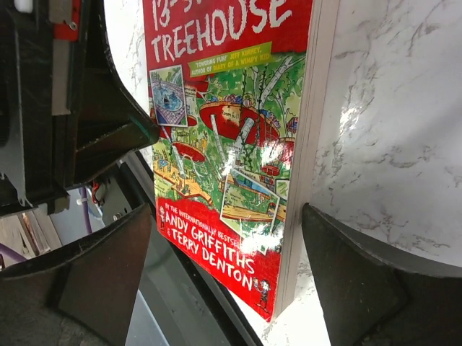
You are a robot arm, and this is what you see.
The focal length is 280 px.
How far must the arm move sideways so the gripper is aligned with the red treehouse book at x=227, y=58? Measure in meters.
right: 0.001 m
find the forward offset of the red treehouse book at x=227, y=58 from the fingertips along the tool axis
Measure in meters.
approximately 0.056 m
